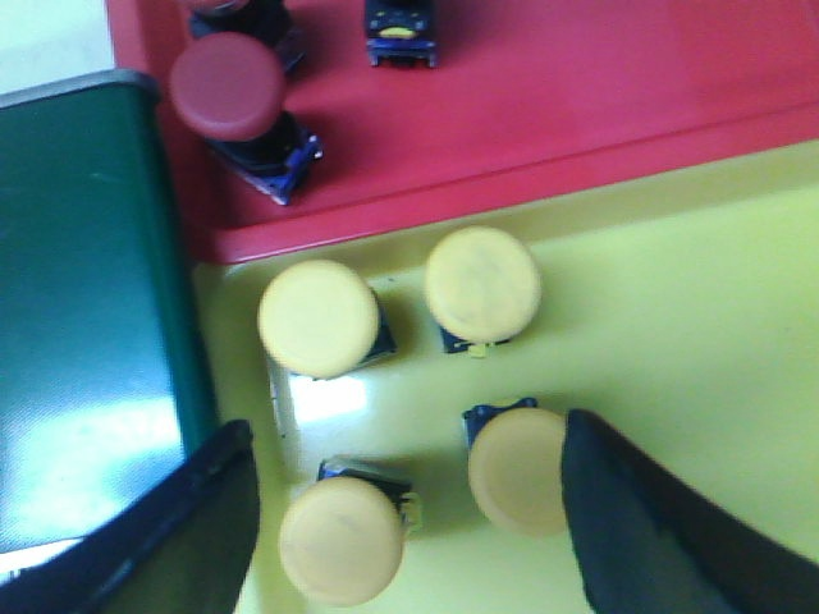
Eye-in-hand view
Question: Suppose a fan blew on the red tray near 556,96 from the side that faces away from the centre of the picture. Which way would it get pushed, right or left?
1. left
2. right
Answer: 1. left

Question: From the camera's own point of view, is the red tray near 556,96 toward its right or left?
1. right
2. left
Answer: 1. right

